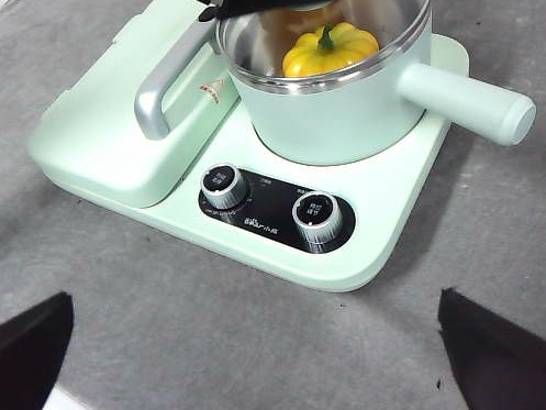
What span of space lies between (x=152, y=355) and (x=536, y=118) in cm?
37.7

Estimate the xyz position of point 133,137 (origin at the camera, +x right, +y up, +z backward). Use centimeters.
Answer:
(-12.0, 5.8, -42.1)

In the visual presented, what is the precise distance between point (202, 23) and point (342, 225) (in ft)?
0.71

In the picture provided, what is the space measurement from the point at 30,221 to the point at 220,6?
0.34 metres

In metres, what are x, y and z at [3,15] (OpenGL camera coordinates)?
(-0.465, 0.327, -0.834)

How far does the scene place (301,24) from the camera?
412 mm

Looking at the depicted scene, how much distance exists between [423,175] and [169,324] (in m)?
0.24

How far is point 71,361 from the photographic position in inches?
16.49

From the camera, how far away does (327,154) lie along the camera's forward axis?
0.38 m

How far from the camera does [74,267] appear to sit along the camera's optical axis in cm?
47.5

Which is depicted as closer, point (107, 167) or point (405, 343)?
point (405, 343)

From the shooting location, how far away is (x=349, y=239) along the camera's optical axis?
349mm

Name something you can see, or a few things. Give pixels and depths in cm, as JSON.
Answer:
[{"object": "yellow pumpkin", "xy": [331, 50], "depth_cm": 38.9}, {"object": "steamer", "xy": [334, 124], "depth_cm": 35.0}]

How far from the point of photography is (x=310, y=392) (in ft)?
1.16

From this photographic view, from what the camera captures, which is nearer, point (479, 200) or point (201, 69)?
point (479, 200)

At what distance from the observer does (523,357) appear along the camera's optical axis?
0.296ft

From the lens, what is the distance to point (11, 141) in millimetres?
619
